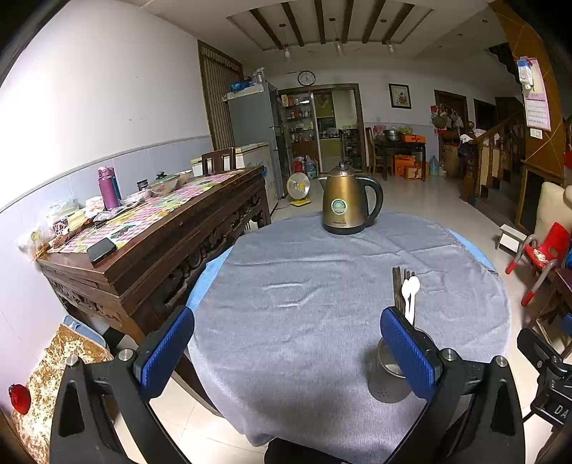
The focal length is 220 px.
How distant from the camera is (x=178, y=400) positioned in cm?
76.1

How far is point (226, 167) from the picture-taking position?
152.1 cm

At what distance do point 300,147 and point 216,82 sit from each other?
2.520 meters

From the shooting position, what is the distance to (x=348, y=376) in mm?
296

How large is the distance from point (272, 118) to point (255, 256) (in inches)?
105.71

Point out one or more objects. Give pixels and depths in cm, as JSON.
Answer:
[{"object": "bench", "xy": [322, 256], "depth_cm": 61.8}, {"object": "holder", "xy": [388, 378], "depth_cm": 20.6}]

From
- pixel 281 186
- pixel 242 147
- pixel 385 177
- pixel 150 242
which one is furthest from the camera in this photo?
pixel 385 177

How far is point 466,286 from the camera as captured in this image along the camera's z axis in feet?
1.286

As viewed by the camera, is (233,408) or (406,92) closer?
(233,408)

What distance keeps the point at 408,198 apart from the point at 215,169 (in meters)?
2.481

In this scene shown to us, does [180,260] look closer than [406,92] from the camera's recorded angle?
Yes

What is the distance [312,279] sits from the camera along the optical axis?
0.533 metres

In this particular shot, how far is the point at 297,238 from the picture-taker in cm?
73.4

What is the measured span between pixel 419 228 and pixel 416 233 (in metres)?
0.038

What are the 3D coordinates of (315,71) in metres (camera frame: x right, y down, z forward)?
(0.641, -3.655, 3.516)

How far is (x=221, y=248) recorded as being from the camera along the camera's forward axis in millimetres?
738

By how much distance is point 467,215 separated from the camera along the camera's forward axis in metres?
1.975

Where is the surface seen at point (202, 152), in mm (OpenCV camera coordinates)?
(-948, -1068, 2237)
